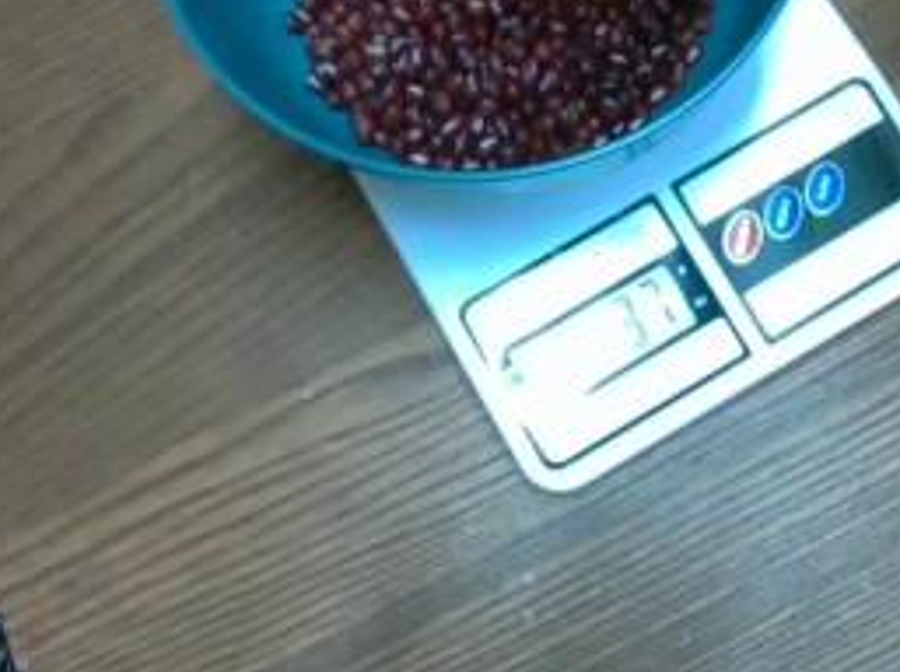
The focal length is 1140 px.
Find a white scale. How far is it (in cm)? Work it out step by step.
Pixel: (632, 285)
Edges: (453, 343), (886, 92)
Size in pixels = √((886 - 453)² + (343 - 92)²) = 500 px
Physical size ≈ 15.0 cm
Depth = focal length × physical size / size in pixels = 1140 × 15.0 / 500 = 34.2 cm
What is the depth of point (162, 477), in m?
0.349
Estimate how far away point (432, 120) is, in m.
0.314
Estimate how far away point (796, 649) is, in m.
0.326
